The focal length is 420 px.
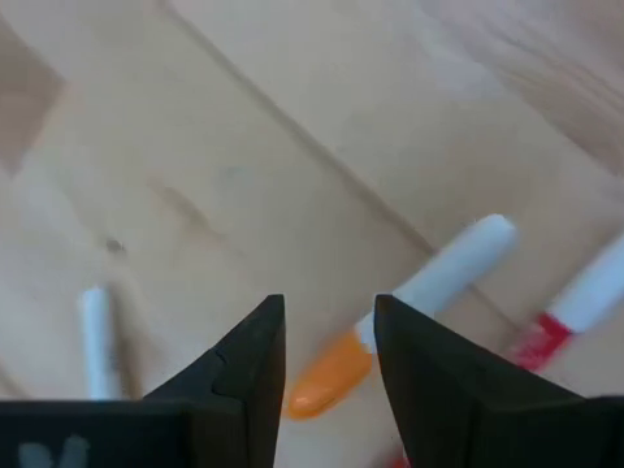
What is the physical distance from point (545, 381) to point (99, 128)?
0.146 meters

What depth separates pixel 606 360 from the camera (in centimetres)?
11.6

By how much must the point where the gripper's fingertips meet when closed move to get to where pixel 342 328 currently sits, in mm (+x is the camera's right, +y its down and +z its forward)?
(5, 11, 24)

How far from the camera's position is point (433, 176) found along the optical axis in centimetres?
11.8

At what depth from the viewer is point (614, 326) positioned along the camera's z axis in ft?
0.374

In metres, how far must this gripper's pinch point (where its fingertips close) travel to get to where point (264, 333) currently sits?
0.032

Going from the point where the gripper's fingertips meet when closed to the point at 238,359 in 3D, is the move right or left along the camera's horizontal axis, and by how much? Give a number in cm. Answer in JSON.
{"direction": "left", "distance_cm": 1.7}

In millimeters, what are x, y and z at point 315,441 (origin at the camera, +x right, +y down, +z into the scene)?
(1, 71, 144)

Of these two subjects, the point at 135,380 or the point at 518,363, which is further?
the point at 135,380

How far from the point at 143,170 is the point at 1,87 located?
2.65 inches

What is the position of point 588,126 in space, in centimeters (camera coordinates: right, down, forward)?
(6.8, -2.6, 10.7)

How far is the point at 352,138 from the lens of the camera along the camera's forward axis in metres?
0.122

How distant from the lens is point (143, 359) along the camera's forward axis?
6.17 inches

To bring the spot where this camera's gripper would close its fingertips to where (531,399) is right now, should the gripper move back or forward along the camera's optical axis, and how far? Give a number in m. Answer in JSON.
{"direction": "back", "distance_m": 0.052}

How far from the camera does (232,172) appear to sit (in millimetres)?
133

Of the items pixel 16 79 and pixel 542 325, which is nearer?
pixel 542 325

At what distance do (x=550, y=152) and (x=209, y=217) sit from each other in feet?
0.327

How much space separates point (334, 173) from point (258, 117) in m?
0.029

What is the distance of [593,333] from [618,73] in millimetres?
66

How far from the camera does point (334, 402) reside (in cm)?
13.3

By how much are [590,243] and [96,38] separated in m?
0.161

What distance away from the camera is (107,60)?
0.448ft

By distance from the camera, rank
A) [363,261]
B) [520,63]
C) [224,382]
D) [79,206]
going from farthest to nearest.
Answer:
[79,206] → [363,261] → [520,63] → [224,382]

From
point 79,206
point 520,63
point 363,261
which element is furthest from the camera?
point 79,206

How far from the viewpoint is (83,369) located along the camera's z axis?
0.543 feet

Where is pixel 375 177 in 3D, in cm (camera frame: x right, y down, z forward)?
(1.8, -1.6, 12.2)
